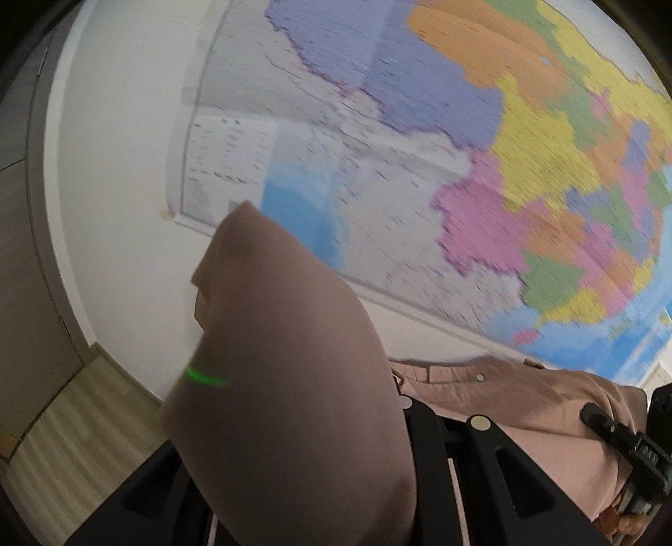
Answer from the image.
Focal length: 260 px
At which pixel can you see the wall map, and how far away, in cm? (462, 147), 18.5 cm
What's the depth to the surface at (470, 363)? 29.6 cm.
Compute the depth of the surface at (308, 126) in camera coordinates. About 21.0 cm from the camera.
